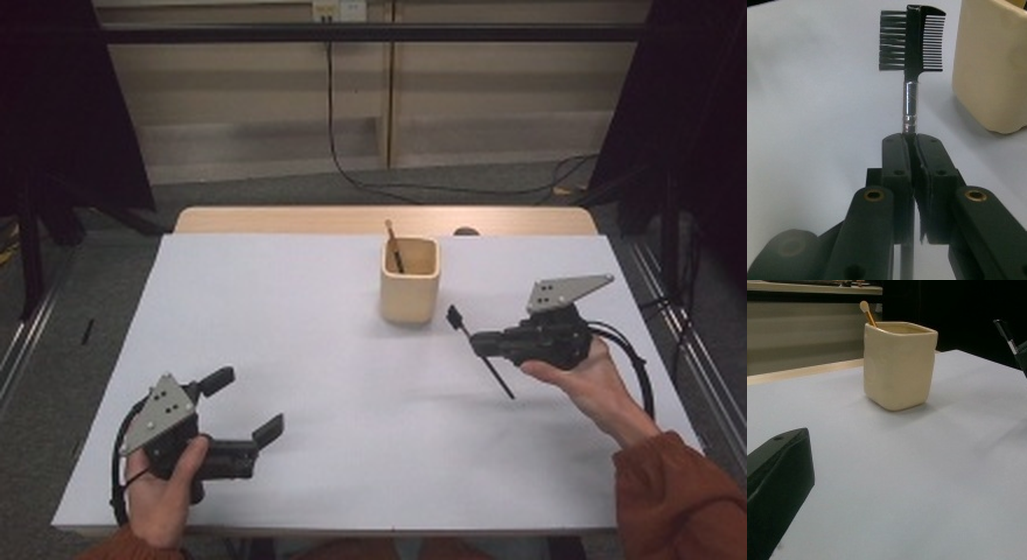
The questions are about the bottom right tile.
Find the true width of the cup located at (898, 364). Roughly is fine.

The true width of the cup located at (898, 364) is 10 centimeters.

How far is the cup located at (898, 364) from me, looking through this camera? Roughly is fine.

As far as I can tell, the cup located at (898, 364) is 32 centimeters from the camera.

